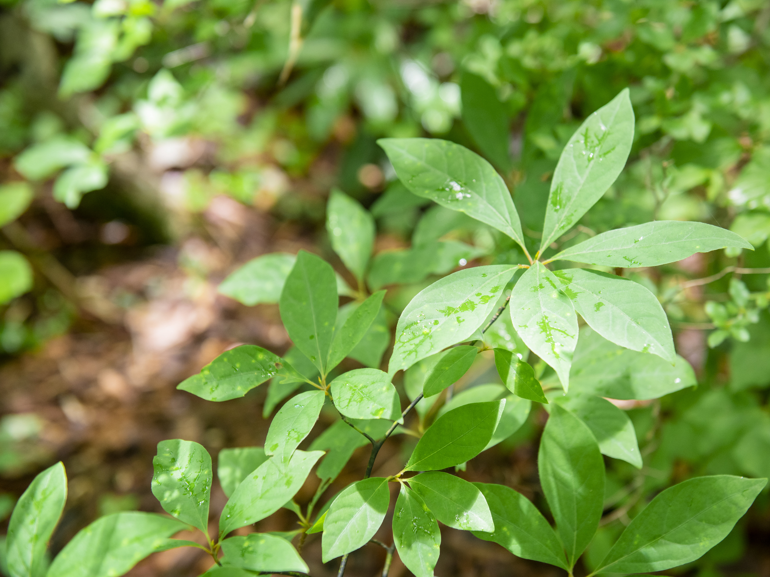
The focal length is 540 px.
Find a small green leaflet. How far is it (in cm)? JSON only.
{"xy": [651, 243], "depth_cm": 21.3}
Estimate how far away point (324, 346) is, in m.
0.247
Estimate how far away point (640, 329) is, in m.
0.204
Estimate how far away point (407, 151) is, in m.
0.260
